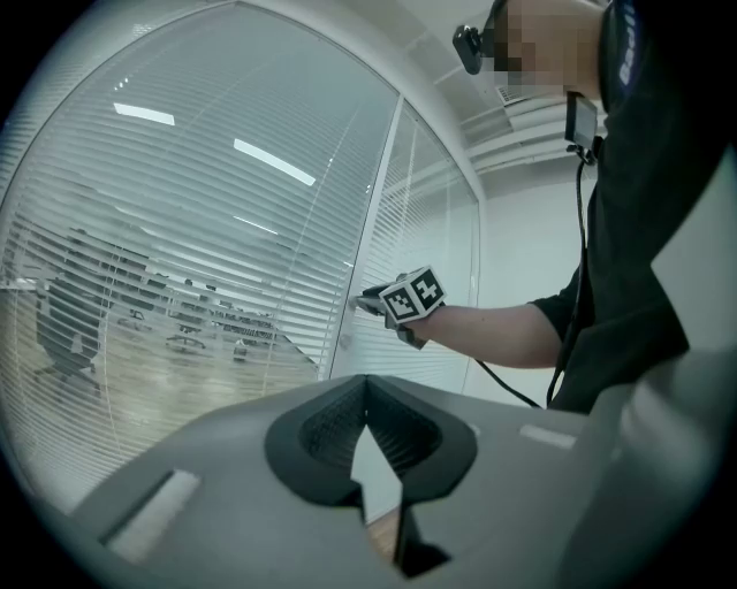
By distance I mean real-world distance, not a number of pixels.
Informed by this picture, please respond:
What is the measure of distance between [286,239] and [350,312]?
0.234m

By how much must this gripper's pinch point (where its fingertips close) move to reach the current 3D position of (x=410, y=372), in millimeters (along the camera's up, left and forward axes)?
(-239, -144, 492)

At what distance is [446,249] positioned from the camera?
80.9 centimetres

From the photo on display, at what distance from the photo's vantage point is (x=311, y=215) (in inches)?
15.52

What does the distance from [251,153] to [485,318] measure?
57.6 centimetres

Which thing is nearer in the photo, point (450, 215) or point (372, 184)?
point (372, 184)

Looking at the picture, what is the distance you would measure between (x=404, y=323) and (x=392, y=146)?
2.211ft

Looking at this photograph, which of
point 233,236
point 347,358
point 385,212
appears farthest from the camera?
point 385,212

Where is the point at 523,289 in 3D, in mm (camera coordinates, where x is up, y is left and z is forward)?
(30, -1102, 1007)

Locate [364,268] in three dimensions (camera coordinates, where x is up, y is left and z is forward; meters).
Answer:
(0.069, 0.014, 0.476)

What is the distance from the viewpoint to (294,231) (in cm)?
37.0

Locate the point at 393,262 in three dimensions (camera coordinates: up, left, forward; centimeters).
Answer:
(10.0, -7.7, 55.7)

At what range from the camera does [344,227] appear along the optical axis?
44.8cm

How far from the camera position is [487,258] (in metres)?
1.227

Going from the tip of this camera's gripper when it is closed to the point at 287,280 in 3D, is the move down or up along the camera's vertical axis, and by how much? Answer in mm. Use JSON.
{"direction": "up", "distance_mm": 83}

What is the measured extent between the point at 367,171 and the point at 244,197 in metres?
0.379

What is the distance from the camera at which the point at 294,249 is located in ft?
1.216

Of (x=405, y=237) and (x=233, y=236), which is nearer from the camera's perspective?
(x=233, y=236)

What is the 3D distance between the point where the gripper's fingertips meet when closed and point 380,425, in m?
0.033

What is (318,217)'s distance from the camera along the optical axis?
1.331 ft

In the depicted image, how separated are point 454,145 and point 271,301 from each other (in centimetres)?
152.4

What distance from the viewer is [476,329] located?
0.243 meters

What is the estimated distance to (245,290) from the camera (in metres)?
0.305

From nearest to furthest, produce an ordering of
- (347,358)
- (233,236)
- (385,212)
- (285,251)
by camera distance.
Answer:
(233,236)
(285,251)
(347,358)
(385,212)

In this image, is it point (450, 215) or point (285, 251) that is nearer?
point (285, 251)

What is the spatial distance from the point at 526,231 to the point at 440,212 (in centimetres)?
95.6

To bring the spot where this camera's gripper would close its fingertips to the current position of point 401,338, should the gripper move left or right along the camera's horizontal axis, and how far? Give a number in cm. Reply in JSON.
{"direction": "right", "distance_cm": 5.9}
